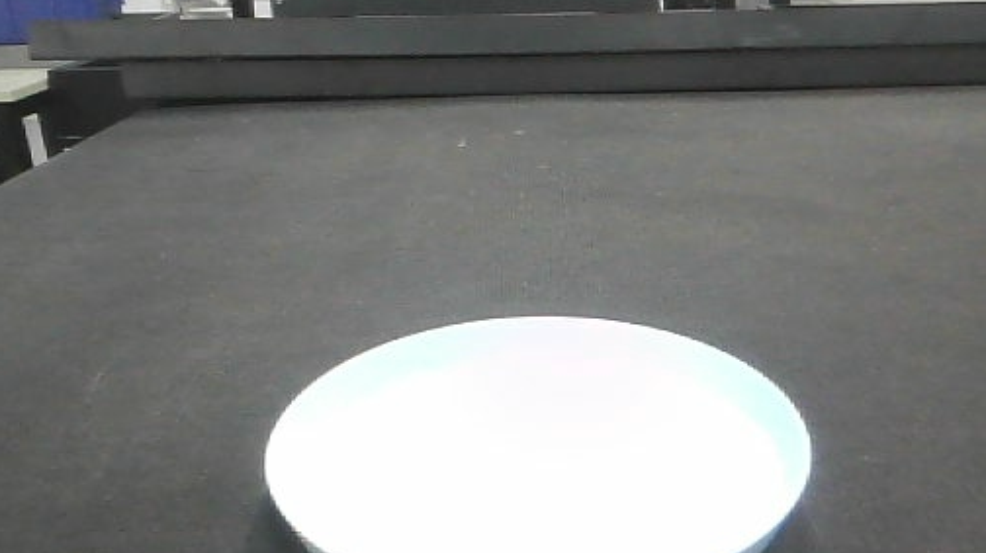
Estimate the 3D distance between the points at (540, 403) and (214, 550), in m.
0.136
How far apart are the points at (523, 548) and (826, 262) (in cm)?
31.6
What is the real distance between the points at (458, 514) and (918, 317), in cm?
27.4
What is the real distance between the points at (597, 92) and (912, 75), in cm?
32.8
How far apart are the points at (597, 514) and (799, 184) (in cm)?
43.5
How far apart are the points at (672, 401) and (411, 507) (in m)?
0.119
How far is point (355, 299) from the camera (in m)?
0.506
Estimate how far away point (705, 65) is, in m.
1.000
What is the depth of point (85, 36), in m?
1.003
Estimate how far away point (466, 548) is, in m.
0.301
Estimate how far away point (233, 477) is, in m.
0.349
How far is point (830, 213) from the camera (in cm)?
62.7
